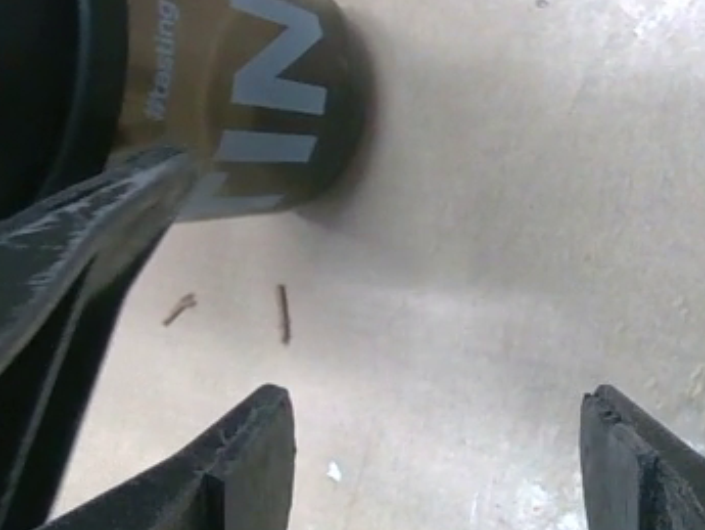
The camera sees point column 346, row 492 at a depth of 10.0in.
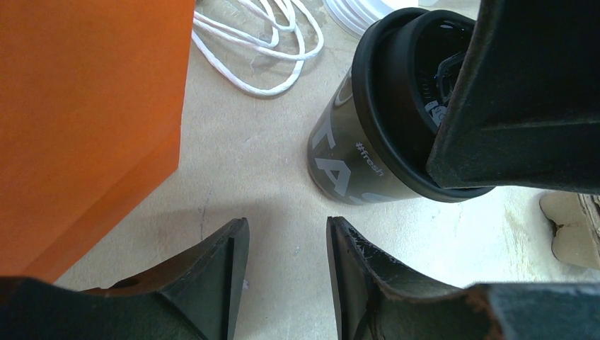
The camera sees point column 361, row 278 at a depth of 3.3in.
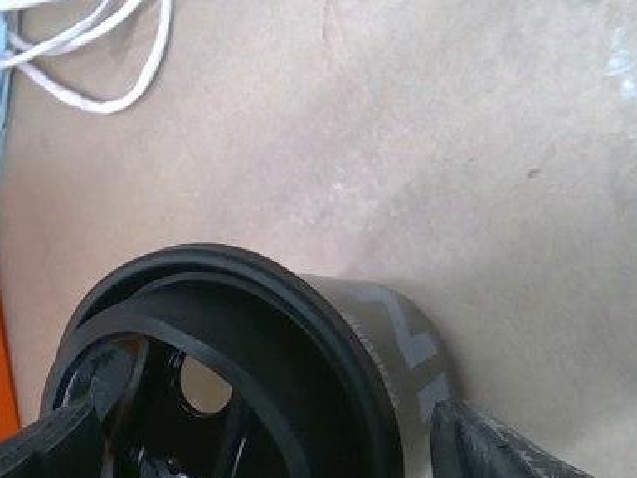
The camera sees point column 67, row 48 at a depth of 11.5in.
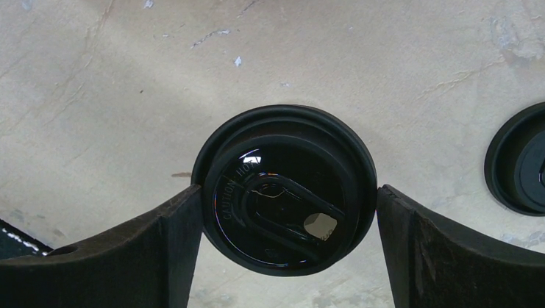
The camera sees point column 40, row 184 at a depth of 10.8in.
